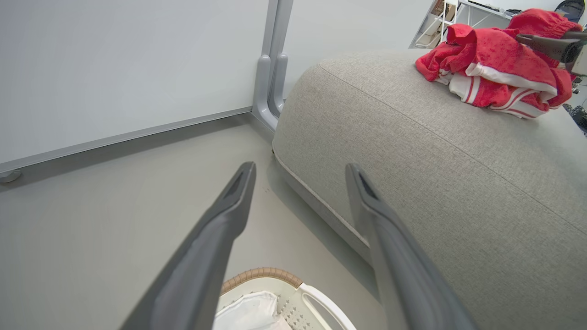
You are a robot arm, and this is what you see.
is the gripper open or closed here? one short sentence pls The gripper is open.
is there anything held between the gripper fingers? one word No
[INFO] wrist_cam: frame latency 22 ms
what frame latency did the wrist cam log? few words 22 ms
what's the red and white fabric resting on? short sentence It's resting on the grey upholstered piece of furniture.
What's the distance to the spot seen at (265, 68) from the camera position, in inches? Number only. 24.9
